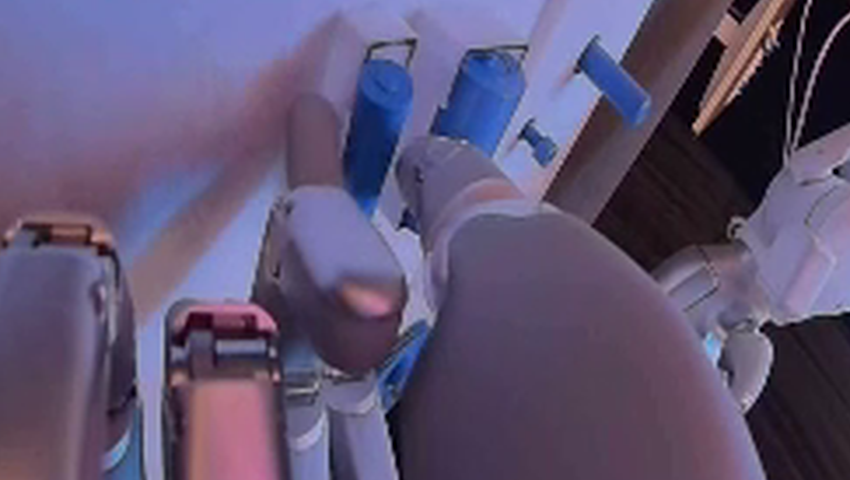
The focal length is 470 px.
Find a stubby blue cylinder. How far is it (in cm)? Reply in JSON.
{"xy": [484, 96], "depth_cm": 14.0}
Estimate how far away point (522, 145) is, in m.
0.258
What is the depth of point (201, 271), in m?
0.143
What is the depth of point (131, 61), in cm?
8.5
